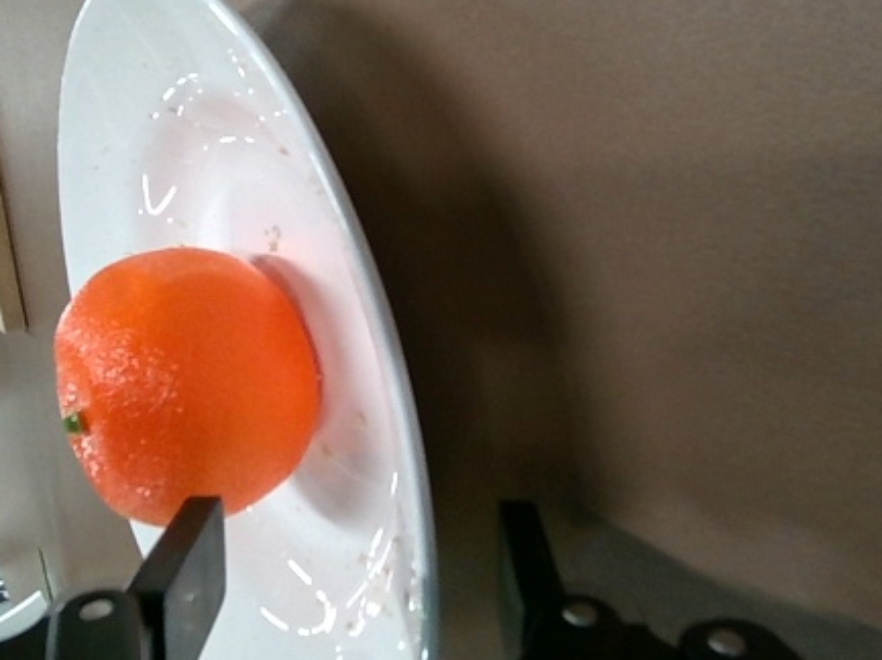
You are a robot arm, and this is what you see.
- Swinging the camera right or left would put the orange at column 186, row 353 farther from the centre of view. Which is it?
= right
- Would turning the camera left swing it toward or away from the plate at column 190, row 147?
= toward
